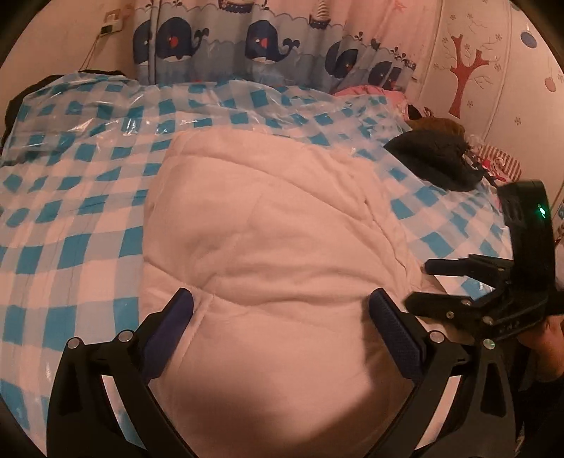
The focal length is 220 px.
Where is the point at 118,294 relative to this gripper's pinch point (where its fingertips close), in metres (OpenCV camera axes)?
(-0.152, 0.026, 0.026)

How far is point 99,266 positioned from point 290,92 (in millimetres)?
843

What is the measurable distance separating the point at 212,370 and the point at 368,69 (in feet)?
4.993

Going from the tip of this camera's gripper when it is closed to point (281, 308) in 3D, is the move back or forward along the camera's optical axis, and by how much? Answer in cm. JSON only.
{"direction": "back", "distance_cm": 2.5}

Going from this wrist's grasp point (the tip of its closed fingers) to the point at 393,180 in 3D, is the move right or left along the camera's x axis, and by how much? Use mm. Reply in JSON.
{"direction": "right", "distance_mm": 287}

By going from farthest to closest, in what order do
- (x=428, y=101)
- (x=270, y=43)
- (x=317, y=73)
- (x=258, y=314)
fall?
(x=428, y=101), (x=317, y=73), (x=270, y=43), (x=258, y=314)

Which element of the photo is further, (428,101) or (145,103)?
(428,101)

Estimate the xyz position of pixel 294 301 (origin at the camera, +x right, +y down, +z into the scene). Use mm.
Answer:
(8, 38, 110)

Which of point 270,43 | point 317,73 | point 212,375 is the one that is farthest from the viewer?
point 317,73

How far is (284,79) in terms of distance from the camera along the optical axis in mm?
912

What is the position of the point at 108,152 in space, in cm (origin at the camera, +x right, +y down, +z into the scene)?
(-43.4, -19.5, 39.5)

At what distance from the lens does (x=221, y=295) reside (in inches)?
4.21

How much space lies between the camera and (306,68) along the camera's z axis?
0.901m

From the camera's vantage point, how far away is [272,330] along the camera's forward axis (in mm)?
97

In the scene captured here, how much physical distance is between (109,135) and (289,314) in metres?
0.632

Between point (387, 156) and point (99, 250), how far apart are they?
71.1 cm

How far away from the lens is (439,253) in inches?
11.61

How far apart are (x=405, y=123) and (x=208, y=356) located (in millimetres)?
1319

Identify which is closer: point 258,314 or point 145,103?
point 258,314

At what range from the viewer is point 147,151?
0.431 metres

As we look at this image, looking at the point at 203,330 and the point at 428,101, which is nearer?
the point at 203,330

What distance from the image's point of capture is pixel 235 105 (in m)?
0.621

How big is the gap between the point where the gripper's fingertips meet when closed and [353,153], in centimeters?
56.4

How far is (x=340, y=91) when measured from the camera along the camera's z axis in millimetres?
1083

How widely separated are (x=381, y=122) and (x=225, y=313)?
3.569 ft

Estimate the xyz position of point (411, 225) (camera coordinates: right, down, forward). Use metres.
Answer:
(0.243, -0.009, 0.350)

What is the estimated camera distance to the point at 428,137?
22.89 inches
